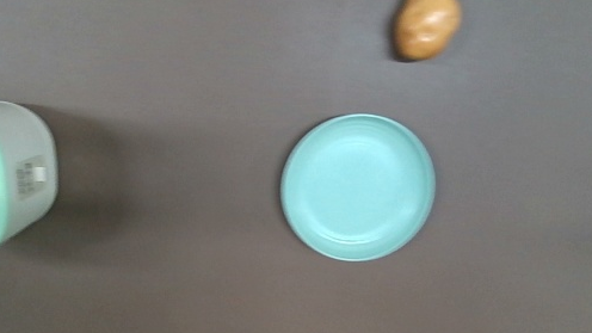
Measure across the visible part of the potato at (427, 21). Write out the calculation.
Physical span ≈ 6.8 cm
Opposite edges: (402, 8), (452, 35)
Span in the image = √((452 - 402)² + (35 - 8)²) = 57 px
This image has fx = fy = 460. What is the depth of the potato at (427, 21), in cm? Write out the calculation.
Distance from the camera = focal length · physical span / span in the image = 460 · 6.8 / 57 = 54.9 cm
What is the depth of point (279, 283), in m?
0.656
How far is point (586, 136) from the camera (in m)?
0.620
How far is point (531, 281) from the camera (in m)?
0.669
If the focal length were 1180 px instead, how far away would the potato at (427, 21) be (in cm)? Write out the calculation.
Distance from the camera = focal length · physical span / span in the image = 1180 · 6.8 / 57 = 140.8 cm
